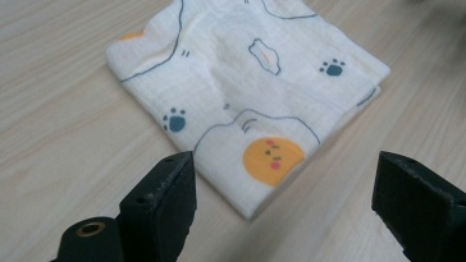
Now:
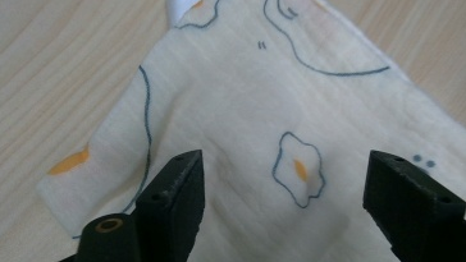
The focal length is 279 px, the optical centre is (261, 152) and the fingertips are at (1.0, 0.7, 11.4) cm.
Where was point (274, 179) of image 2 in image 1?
[249, 51]
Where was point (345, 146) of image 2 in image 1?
[293, 53]
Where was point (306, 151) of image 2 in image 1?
[270, 52]
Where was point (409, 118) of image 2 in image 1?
[328, 39]
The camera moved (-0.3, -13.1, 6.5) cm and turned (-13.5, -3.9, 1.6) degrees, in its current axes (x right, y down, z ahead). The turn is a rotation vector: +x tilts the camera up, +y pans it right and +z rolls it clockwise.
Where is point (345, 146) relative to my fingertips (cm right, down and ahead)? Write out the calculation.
In image 1: (293, 53)
Lens distortion: small
Without the rotation = (293, 53) rotated by (13.5, 3.9, -1.6) degrees = (314, -32)
Parallax in y = -32 − 146 = -178 px
Pixels from centre = -32 − 152 = -184 px
Depth = (focal length × move down − pixels from centre × move ahead) ÷ parallax = (279 × (-13.1) − (-184) × 6.5) ÷ (-178) = (-3654.9 − (-1196)) ÷ (-178) = -2458.9 ÷ (-178) = 13.8 cm
Right of the camera = (x − centre x) × depth ÷ focal length = (345 − 261) × 13.8 ÷ 279 = 4.2 cm
Down from the camera = (y − centre y) × depth ÷ focal length = (146 − 152) × 13.8 ÷ 279 = -0.3 cm
From the fingertips = (right, down, depth) − fingertips = (4.2, -0.3, 13.8) − (1.0, 0.7, 11.4) = (3.2, -1.0, 2.4) cm
Would closing now pinch that exact spot? no
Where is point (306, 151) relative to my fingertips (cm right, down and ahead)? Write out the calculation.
In image 1: (270, 52)
Lens distortion: small
Without the rotation = (270, 52) rotated by (13.5, 3.9, -1.6) degrees = (287, -32)
Parallax in y = -32 − 151 = -183 px
Pixels from centre = -32 − 152 = -184 px
Depth = (focal length × move down − pixels from centre × move ahead) ÷ parallax = (279 × (-13.1) − (-184) × 6.5) ÷ (-183) = (-3654.9 − (-1196)) ÷ (-183) = -2458.9 ÷ (-183) = 13.4 cm
Right of the camera = (x − centre x) × depth ÷ focal length = (306 − 261) × 13.4 ÷ 279 = 2.2 cm
Down from the camera = (y − centre y) × depth ÷ focal length = (151 − 152) × 13.4 ÷ 279 = 0.0 cm
From the fingertips = (right, down, depth) − fingertips = (2.2, 0.0, 13.4) − (1.0, 0.7, 11.4) = (1.2, -0.7, 2.0) cm
Would closing now pinch that exact spot? no
